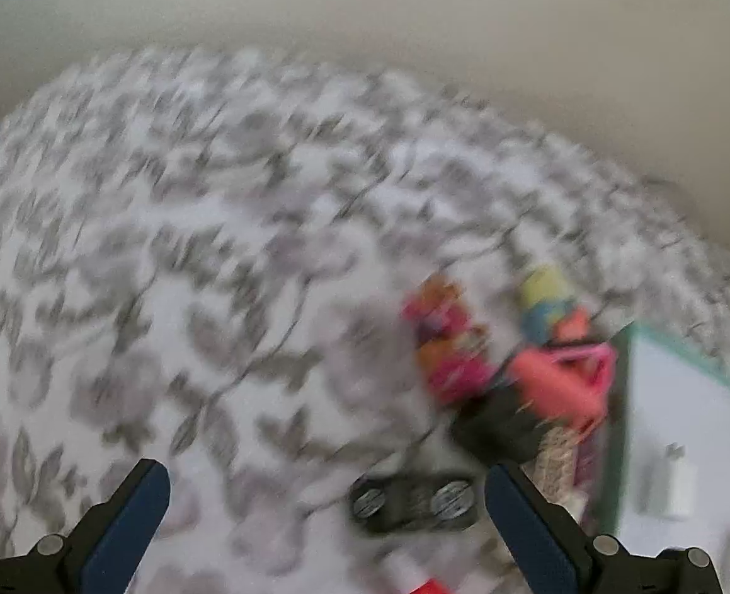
Input: Estimate the depth separation of the floral bedspread at (106, 299) relative to point (482, 446). (Unit: millimeters) A rough figure will do. Digits only.
Output: 46
Input: How far back from the lens is the white cap at (403, 572)? (Unit: millimeters) A rough figure will do. Digits only.
Output: 169
Input: What depth does the camera see point (94, 370) at? (Unit: millimeters) A rough figure will do. Digits only.
Output: 214
Input: Report the depth value at point (569, 567). (Unit: millimeters) A rough figure will do. Digits only.
Output: 59
Input: Estimate how far from the lens point (322, 149) is. (Unit: millimeters) A rough figure will do. Digits only.
Output: 347
Input: Find the depth of point (365, 53). (Unit: millimeters) A rough figure will do. Digits only.
Output: 467
Input: Estimate depth: point (70, 323). (Unit: millimeters) A rough figure will do. Digits only.
Output: 230
